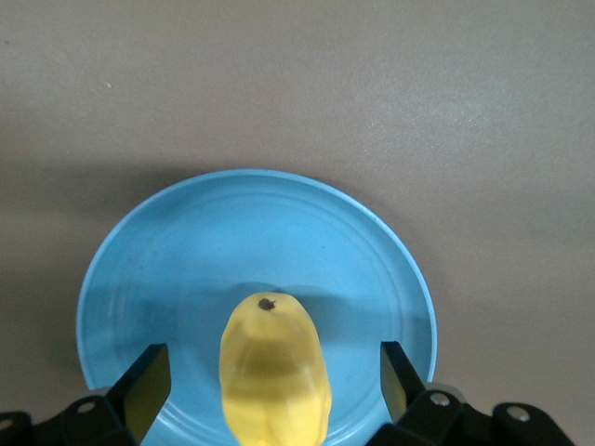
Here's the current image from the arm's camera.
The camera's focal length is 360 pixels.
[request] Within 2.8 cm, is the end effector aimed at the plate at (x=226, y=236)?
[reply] No.
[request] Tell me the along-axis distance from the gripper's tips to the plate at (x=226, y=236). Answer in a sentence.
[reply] Moving straight along its axis, the tool tip reaches the level of the plate at (x=226, y=236) after 4 cm.
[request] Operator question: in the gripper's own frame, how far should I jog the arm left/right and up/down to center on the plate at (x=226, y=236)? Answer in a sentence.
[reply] To line the gripper up with the plate at (x=226, y=236) in its own frame, it should move 3 cm left and 5 cm up.
